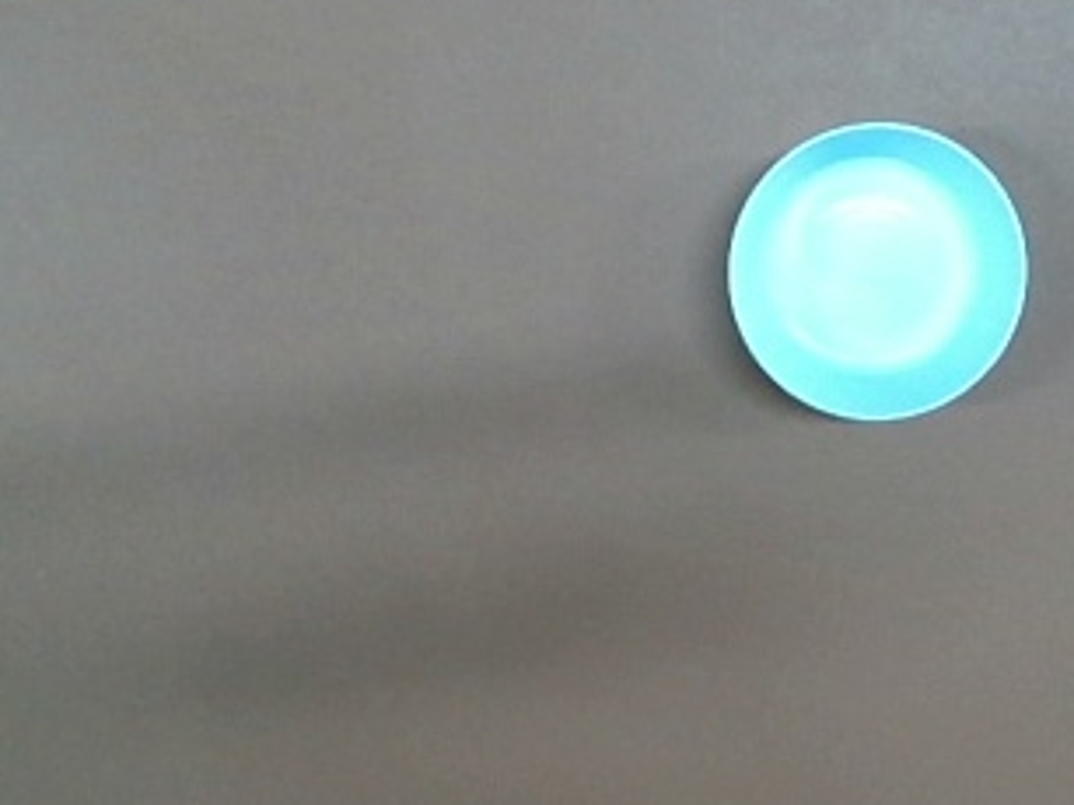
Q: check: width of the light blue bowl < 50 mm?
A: No
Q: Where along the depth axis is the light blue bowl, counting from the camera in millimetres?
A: 574
